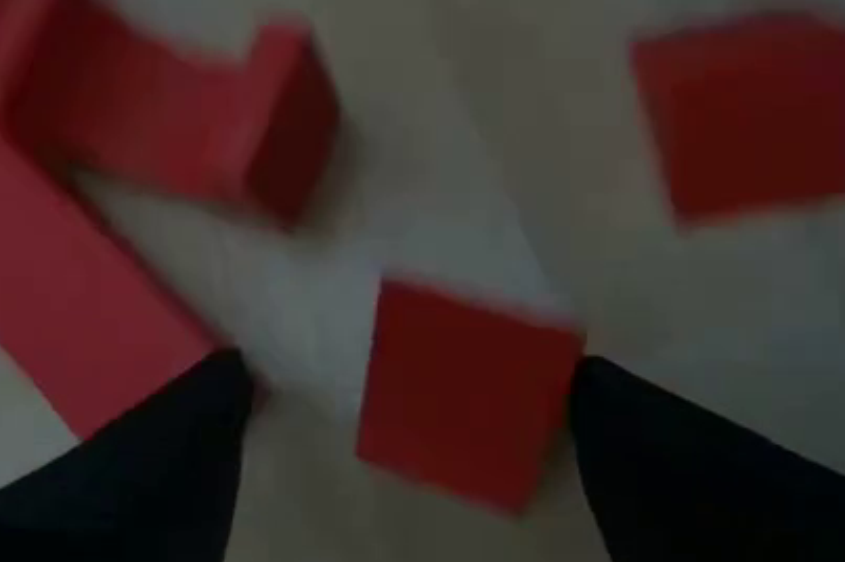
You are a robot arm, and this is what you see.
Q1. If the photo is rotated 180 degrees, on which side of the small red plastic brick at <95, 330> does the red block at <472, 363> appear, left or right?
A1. left

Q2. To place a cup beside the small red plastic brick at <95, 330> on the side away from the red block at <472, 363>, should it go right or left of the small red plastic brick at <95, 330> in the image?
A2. left

